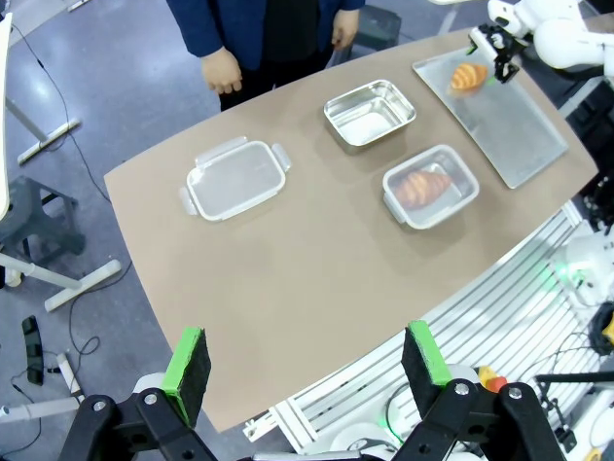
Prompt: The spot at pixel [250, 428] from the spot at pixel [603, 204], distance? Measure in cm. Answer in JSON.
Response: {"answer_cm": 247.8}

Prompt: Give me the range from the camera to the brown table at [288, 279]. Measure in cm. Answer in JSON.
Response: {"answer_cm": 65.1}

Prompt: What's the 3D distance the spot at pixel [397, 430] to the spot at pixel [210, 221]? Measure in cm. Answer in JSON.
Response: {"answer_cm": 60.6}

Prompt: Does the spot at pixel [578, 307] appear closer to the camera than the spot at pixel [7, 154] in this picture? Answer in JSON.
Response: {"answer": true}

Prompt: Of the two, the spot at pixel [250, 428] and the spot at pixel [397, 430], which is closest to the camera? Answer in JSON.
Response: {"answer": "spot at pixel [397, 430]"}

